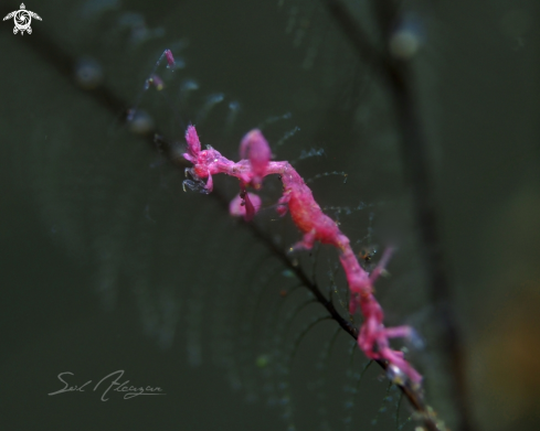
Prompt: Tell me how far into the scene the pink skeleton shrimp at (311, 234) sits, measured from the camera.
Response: 20 mm.

